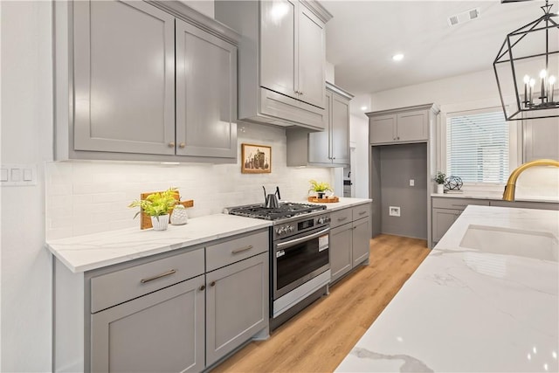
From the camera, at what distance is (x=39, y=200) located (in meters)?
1.61

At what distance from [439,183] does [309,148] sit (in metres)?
2.89

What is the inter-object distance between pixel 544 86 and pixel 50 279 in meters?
2.69

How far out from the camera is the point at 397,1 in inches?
113

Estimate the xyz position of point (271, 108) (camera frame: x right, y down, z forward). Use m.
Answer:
(-0.07, -0.67, 2.41)

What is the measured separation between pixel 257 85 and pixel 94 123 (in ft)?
4.03

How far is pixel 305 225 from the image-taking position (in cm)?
252

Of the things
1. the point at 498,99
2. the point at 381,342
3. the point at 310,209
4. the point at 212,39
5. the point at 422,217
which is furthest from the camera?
the point at 422,217

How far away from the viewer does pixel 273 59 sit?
242 centimetres

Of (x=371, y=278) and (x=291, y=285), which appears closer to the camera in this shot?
(x=291, y=285)

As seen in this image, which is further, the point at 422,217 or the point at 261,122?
the point at 422,217

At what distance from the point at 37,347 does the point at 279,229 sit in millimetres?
1611

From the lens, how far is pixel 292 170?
11.5 feet

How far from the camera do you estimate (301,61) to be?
276 cm

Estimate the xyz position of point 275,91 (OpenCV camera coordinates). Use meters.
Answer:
(-0.03, -0.83, 2.46)

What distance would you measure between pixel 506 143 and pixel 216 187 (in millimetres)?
4666

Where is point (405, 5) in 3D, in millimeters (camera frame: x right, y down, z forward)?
(1325, -1898, 2947)

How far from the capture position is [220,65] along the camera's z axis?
2.17m

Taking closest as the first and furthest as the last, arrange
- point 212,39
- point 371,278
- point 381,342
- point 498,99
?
point 381,342
point 212,39
point 371,278
point 498,99

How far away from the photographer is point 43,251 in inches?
63.2

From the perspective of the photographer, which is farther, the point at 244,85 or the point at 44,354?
the point at 244,85

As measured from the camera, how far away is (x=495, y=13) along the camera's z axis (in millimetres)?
3084

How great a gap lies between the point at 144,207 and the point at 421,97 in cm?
529
